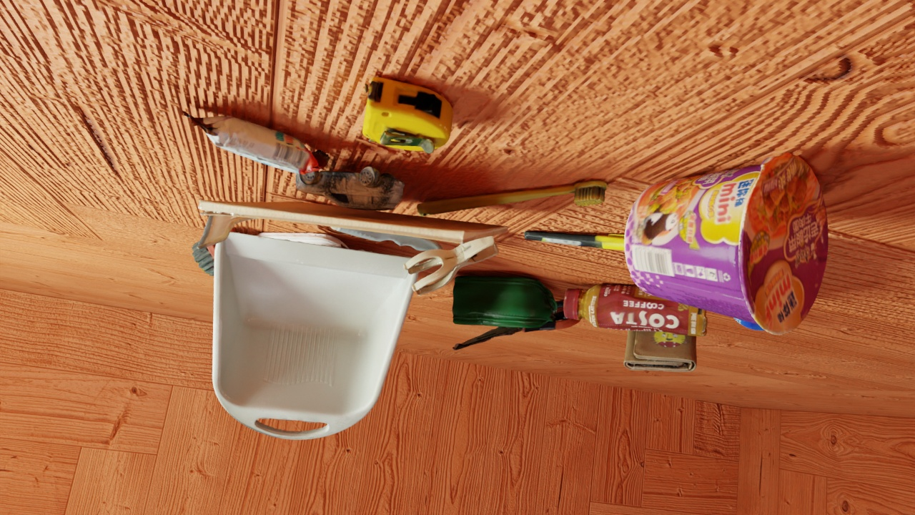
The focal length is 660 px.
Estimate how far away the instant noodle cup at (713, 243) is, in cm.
44.4
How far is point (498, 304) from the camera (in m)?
0.88
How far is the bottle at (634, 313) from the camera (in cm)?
83.3
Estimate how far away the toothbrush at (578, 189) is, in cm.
55.4
